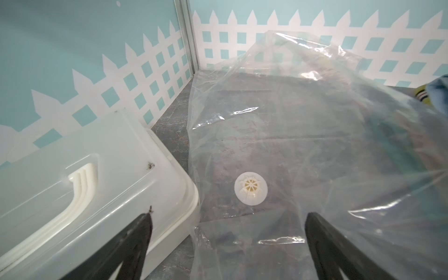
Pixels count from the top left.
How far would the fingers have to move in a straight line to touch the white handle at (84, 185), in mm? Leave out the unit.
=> 127
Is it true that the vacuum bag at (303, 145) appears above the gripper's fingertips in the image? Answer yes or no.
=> Yes
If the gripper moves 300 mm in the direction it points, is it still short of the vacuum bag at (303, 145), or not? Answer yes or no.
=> No
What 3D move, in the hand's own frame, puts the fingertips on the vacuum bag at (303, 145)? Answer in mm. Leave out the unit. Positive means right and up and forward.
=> (157, -71, 212)
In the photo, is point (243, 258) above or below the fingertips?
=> Below
